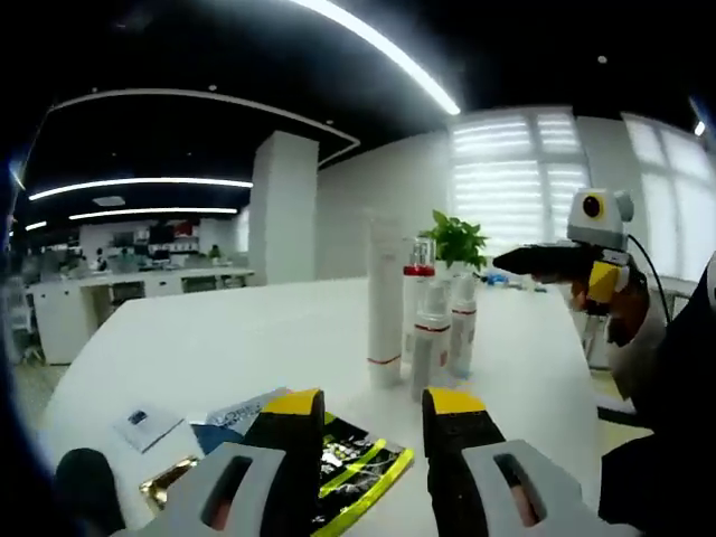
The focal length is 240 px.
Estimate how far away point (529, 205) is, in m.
1.887
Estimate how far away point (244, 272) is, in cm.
233.9
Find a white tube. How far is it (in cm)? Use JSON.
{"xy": [384, 237], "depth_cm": 22.9}
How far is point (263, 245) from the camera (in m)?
2.564
